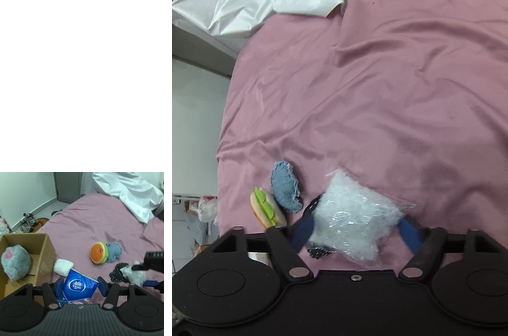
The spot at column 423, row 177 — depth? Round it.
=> 0.13 meters
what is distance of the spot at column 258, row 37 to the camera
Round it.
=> 0.35 meters
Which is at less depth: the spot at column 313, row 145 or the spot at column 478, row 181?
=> the spot at column 478, row 181
